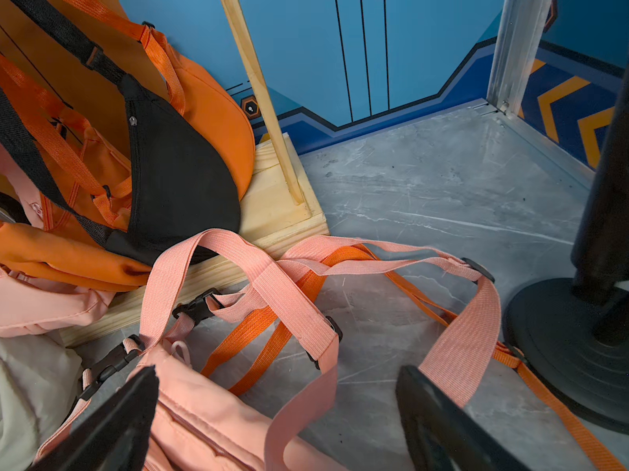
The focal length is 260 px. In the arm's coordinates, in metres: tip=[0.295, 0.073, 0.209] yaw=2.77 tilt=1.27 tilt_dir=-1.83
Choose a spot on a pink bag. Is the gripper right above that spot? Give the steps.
Pink bag: at (203, 420)
Spot straight below the gripper: (356, 460)
Offset right in the image ≈ -0.114 m
Offset up in the image ≈ 0.020 m
Image right, in the arm's axes = (cos(yaw), sin(yaw)) = (cos(2.77), sin(2.77)) = (-0.932, 0.363)
Image up, in the arm's axes = (-sin(yaw), cos(yaw)) = (-0.363, -0.932)
Move = offset right × image right + offset up × image up = -0.114 × (-0.932, 0.363) + 0.020 × (-0.363, -0.932) = (0.099, -0.060) m
New position = tip + move = (0.295, 0.073) + (0.099, -0.060) = (0.394, 0.013) m
Distance to move = √(0.099² + (-0.060)²) = 0.116 m
Lined up (within 0.02 m)? 0.116 ≥ 0.02, so no
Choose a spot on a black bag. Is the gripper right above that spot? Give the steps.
Black bag: at (178, 179)
Spot straight below the gripper: (356, 460)
Offset right in the image ≈ -0.198 m
Offset up in the image ≈ 0.312 m
Image right, in the arm's axes = (cos(yaw), sin(yaw)) = (cos(2.77), sin(2.77)) = (-0.932, 0.363)
Image up, in the arm's axes = (-sin(yaw), cos(yaw)) = (-0.363, -0.932)
Move = offset right × image right + offset up × image up = -0.198 × (-0.932, 0.363) + 0.312 × (-0.363, -0.932) = (0.071, -0.363) m
New position = tip + move = (0.295, 0.073) + (0.071, -0.363) = (0.366, -0.290) m
Distance to move = √(0.071² + (-0.363)²) = 0.370 m
Lined up (within 0.02 m)? 0.370 ≥ 0.02, so no
